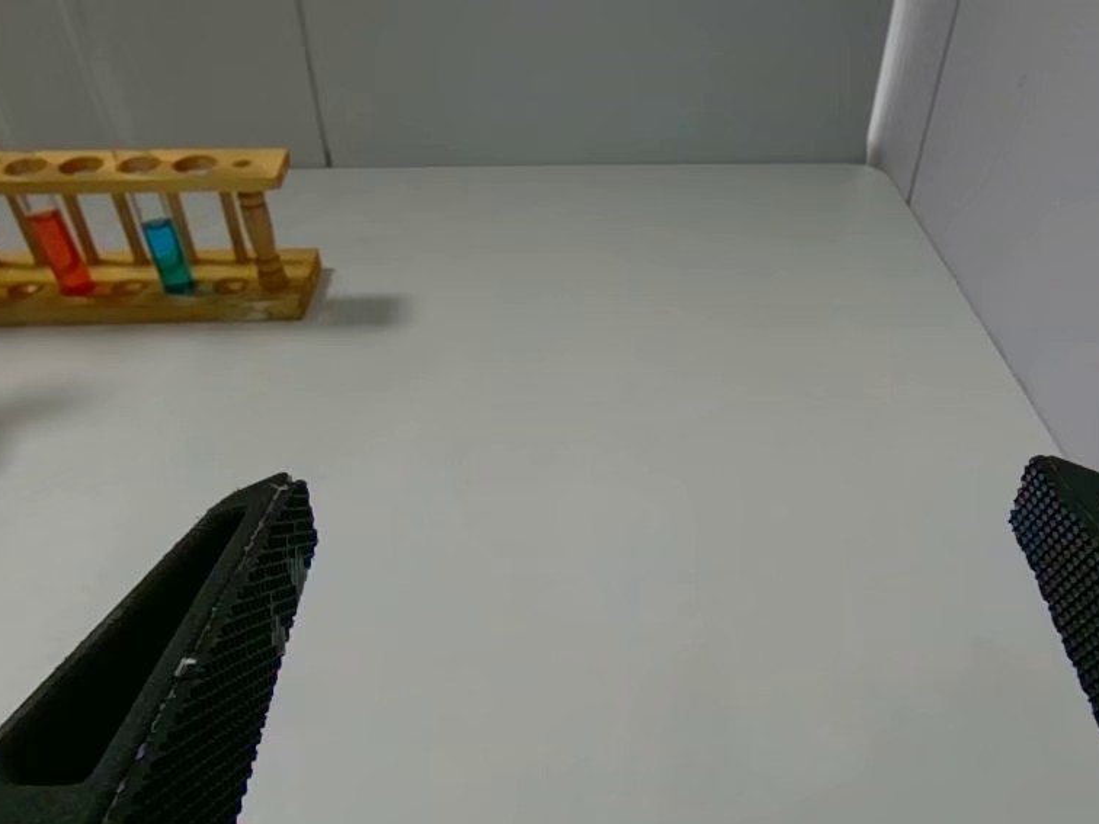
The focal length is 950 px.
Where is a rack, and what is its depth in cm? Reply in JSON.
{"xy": [258, 278], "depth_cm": 58.6}
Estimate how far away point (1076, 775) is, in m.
0.343
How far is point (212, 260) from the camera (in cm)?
59.8
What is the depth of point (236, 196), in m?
0.552
